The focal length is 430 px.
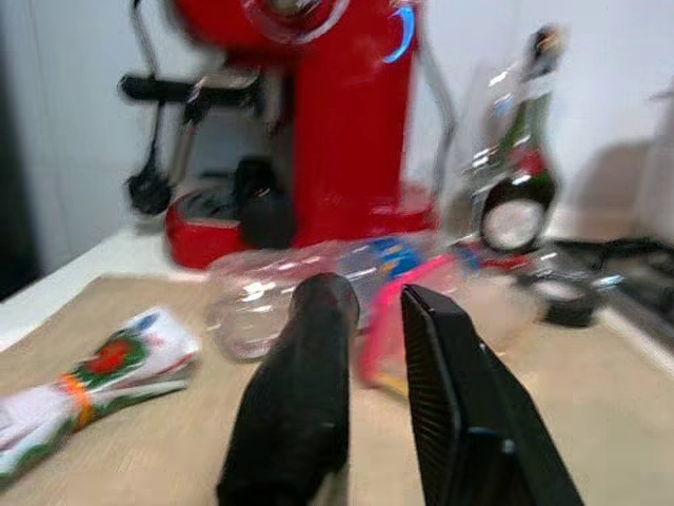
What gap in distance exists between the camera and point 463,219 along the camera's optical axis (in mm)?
529

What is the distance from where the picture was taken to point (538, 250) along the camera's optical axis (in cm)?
51.3

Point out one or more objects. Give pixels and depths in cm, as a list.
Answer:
- printed packet (96, 380): 20.3 cm

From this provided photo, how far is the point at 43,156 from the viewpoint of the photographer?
23.01 inches

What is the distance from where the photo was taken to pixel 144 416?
216mm

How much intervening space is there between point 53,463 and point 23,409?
0.029m

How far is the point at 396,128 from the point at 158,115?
0.249 m

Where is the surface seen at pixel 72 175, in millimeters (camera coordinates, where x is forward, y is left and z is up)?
(594, 377, 107)

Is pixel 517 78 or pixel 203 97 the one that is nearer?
pixel 203 97

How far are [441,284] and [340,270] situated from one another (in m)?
0.065

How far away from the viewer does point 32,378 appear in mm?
229

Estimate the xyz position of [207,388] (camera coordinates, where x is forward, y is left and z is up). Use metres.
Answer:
(0.241, 0.075, -0.078)

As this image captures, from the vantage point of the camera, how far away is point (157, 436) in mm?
205

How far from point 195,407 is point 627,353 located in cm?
30.9

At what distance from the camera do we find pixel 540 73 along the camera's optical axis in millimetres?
468

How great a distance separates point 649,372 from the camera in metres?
0.297

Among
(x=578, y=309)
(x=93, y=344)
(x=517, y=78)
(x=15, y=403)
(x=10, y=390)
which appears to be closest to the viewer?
(x=15, y=403)
